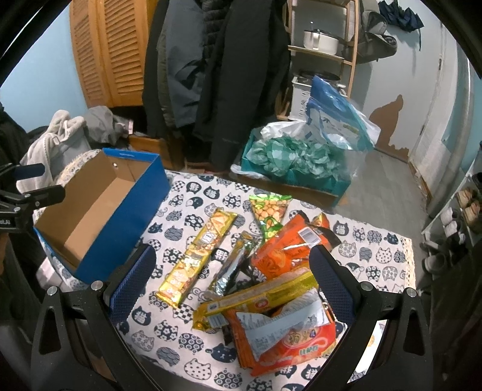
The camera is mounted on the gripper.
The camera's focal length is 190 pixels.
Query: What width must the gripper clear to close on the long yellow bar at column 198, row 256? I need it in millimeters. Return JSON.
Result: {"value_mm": 43}
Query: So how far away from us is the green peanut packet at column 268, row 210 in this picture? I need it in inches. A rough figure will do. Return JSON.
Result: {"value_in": 13}
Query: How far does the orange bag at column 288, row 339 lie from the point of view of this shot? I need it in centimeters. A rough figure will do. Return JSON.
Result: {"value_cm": 20}
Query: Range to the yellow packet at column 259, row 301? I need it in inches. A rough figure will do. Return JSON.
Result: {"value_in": 9}
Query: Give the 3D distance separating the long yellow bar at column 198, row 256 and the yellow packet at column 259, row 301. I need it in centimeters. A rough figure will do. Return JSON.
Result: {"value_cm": 14}
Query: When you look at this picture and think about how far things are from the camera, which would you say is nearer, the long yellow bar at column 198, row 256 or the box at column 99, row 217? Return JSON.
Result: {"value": "long yellow bar"}
